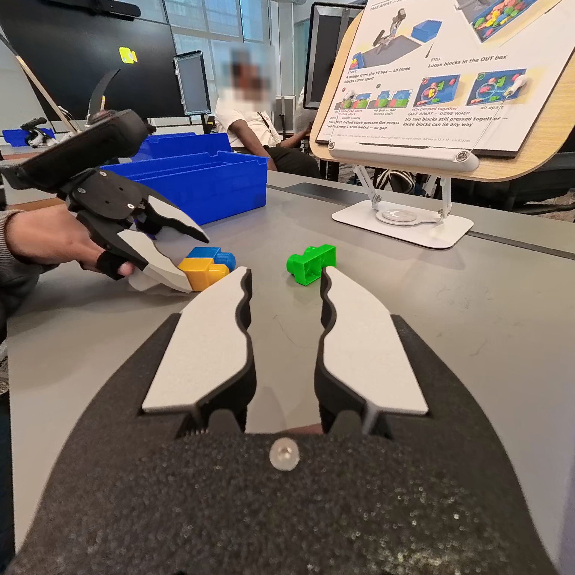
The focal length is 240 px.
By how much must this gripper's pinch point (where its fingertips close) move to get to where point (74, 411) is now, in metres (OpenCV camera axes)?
(-0.163, 0.104, 0.041)

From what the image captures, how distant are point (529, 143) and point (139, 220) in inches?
18.02

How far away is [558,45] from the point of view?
0.814 ft

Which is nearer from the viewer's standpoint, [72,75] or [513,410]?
[513,410]

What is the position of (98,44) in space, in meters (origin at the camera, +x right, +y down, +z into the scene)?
(-2.130, -2.741, 2.721)

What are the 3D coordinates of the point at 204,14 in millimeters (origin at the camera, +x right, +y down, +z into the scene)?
(-1473, -4817, 4261)

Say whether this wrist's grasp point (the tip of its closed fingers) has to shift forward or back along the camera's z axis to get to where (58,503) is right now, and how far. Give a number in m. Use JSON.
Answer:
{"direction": "back", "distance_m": 0.098}

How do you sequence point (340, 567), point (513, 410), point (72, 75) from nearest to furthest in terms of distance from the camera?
point (340, 567), point (513, 410), point (72, 75)

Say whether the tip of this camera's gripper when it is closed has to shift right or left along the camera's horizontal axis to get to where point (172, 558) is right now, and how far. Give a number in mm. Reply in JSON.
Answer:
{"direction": "left", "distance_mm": 17}

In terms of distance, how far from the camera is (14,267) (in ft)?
0.843

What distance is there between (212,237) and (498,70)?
0.441m

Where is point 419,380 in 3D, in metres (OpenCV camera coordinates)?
(0.037, 0.026, 0.068)

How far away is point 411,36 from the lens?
33.9 cm

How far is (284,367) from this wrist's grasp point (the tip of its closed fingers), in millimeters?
104

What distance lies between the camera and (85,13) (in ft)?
8.433

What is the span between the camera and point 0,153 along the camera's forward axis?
1.390 metres

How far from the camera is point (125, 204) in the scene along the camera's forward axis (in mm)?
260

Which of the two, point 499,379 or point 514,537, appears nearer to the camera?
point 514,537

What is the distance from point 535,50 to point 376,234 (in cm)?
25.7

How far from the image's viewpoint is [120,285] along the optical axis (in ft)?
1.053

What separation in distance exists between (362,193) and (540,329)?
19.65 inches

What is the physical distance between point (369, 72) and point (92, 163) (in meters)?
0.410

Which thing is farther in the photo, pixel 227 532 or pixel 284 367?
pixel 284 367

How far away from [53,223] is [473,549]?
366 millimetres

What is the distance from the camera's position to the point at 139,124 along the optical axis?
8.30 inches

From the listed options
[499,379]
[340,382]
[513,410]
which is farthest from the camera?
[499,379]

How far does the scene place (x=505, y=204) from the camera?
116.6 centimetres
